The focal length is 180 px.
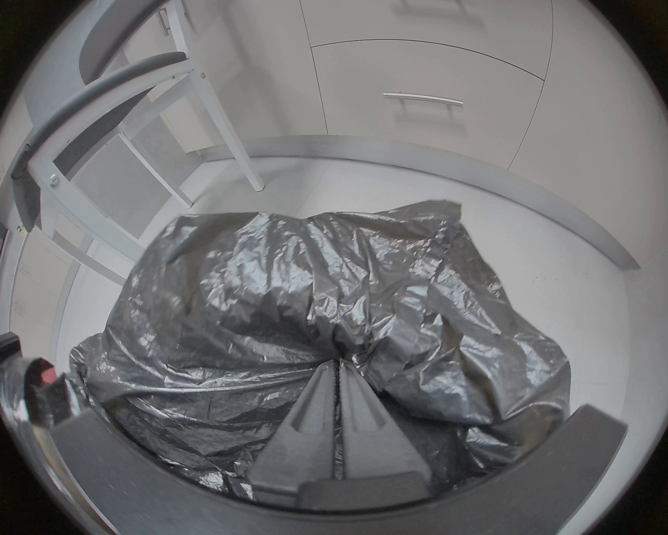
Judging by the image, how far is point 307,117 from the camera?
383mm

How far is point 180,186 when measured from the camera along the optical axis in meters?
0.703

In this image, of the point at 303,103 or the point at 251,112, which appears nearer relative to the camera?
the point at 303,103

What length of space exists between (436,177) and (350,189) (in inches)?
10.01

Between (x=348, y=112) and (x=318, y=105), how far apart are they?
0.257 ft

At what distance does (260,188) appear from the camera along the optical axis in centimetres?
51.7

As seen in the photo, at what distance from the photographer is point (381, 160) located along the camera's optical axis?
1.591ft

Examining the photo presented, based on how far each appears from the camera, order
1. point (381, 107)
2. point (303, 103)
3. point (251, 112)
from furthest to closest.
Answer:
1. point (251, 112)
2. point (303, 103)
3. point (381, 107)

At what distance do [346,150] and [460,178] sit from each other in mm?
348

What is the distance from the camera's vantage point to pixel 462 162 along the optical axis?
1.209ft

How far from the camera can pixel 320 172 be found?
0.517 meters

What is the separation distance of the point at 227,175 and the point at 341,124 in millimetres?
526

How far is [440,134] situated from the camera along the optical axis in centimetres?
30.0

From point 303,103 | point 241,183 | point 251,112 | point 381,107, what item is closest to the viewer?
point 381,107

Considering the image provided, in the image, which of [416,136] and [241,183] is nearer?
[416,136]

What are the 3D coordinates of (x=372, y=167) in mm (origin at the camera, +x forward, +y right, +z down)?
(493, 117, -302)

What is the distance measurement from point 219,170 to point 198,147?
0.157m

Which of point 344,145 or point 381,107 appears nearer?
point 381,107

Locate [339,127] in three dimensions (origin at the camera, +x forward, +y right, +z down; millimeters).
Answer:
(383, 13, -354)

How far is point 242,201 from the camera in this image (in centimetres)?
51.7

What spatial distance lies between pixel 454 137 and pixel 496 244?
255 millimetres

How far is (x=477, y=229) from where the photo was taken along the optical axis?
13.75 inches

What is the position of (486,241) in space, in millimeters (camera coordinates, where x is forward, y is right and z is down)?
(332, 346, -60)
